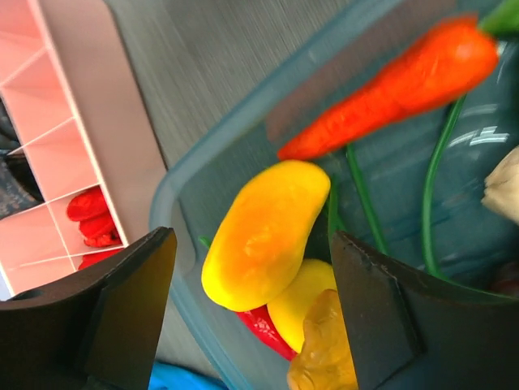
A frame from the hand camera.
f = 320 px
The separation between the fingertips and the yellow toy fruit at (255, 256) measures 6 centimeters.
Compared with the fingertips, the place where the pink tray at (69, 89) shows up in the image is higher.
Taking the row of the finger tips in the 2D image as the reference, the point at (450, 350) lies below it.
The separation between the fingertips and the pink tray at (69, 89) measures 19 centimeters.
